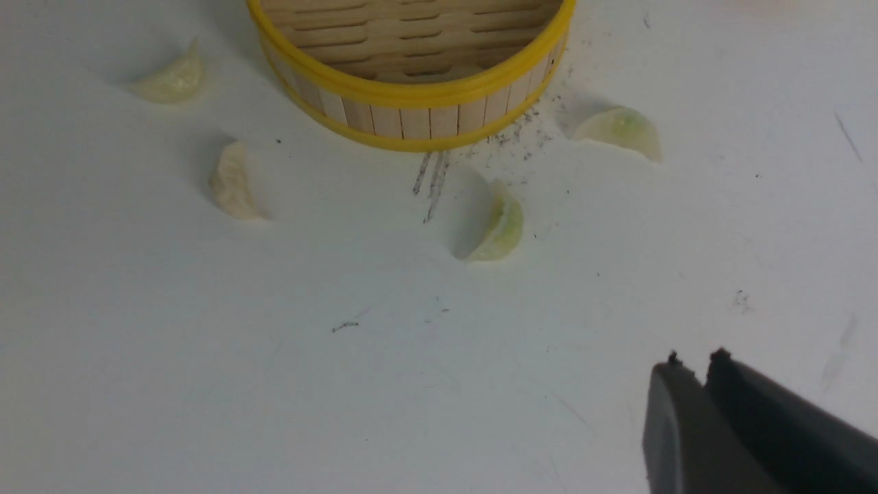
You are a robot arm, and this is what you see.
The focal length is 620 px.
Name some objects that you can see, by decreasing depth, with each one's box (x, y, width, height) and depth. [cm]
- pale green dumpling: [129, 38, 75, 66]; 44.2 cm
- pale green dumpling: [573, 107, 90, 56]; 42.2 cm
- yellow bamboo steamer basket: [248, 0, 327, 152]; 42.1 cm
- pale green dumpling: [466, 180, 57, 81]; 39.2 cm

